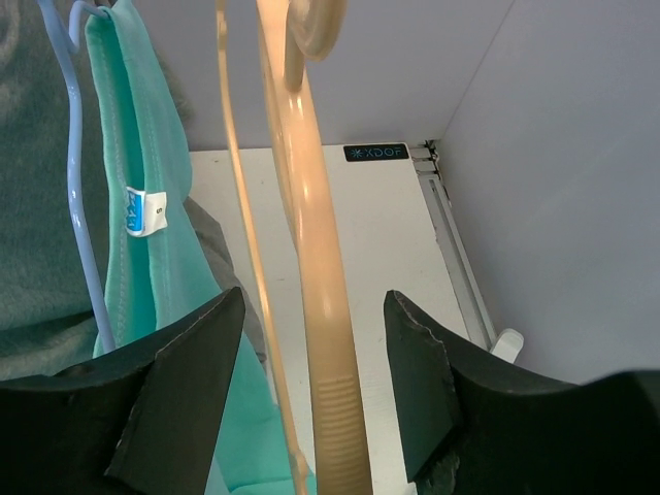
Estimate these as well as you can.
Query: am i left of the small white label at x=147, y=208
Write 1 for yes and 0 for no.
Result: 0
Query: how far forward must the claw go to be level with the small white label at x=147, y=208
Result: Approximately 66 millimeters.
